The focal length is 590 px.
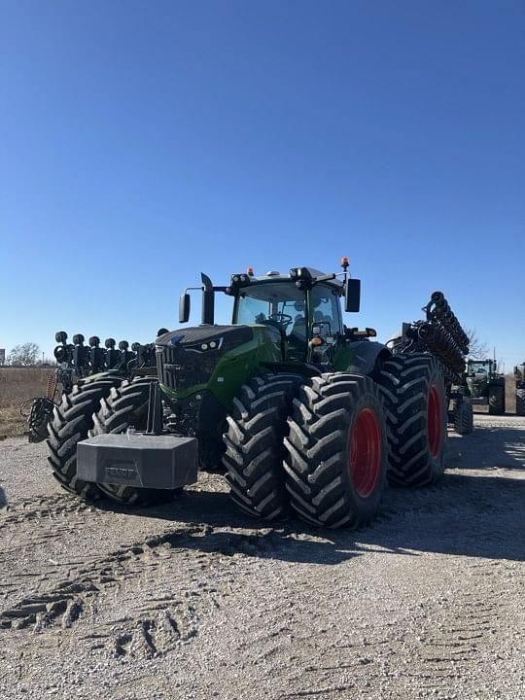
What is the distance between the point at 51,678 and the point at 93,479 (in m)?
2.51

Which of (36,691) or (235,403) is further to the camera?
(235,403)

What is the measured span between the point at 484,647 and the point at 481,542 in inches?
85.2

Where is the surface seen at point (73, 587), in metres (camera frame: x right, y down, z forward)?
(-1.30, 1.63, 4.02)

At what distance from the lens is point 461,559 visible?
4762mm

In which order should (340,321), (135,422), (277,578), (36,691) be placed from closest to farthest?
(36,691)
(277,578)
(135,422)
(340,321)

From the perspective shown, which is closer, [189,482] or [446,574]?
[446,574]

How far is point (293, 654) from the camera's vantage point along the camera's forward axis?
3.11m

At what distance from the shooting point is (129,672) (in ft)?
9.55

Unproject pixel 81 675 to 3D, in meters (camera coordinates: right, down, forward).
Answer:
(-0.89, 1.59, 2.87)

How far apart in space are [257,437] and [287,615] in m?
1.78

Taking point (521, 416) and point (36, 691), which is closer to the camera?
point (36, 691)

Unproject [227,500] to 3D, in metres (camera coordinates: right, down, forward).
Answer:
(-0.40, 1.75, 6.84)

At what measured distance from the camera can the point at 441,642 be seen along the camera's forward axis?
3.28m

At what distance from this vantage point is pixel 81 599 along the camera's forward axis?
3.82 m

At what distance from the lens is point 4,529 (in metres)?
5.52

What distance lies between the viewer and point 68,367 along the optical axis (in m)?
15.1

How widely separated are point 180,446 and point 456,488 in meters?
4.42

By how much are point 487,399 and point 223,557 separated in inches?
911

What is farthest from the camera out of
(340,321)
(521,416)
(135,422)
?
(521,416)

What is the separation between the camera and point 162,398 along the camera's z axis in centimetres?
602

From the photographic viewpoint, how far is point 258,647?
3.20m

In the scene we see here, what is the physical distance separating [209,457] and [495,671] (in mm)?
3602
